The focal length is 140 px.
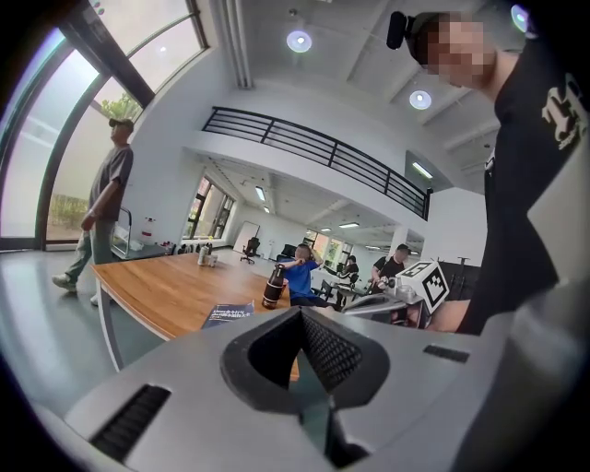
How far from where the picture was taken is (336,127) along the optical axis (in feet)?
9.413

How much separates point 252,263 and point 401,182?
19.417ft

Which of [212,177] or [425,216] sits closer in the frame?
[425,216]

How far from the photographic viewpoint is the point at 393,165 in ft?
10.046

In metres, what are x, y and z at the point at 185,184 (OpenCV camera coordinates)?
(-2.806, -1.314, 2.810)

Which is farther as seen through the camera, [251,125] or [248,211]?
[248,211]

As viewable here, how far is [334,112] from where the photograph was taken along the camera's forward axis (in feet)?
9.312

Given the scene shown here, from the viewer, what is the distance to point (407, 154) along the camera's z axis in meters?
3.363

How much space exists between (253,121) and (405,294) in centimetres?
384.6

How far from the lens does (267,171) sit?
102.51 inches

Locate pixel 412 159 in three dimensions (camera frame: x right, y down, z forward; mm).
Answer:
(3740, -2556, 3412)

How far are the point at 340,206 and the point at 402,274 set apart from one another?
362.1 centimetres

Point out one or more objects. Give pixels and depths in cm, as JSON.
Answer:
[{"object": "book", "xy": [228, 315], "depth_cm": 45.5}]

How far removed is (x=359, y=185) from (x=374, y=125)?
219.4 centimetres

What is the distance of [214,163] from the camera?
3516 mm

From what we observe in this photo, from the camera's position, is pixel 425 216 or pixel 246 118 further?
pixel 425 216

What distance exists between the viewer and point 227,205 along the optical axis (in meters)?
6.214

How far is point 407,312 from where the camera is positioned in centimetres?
17.3
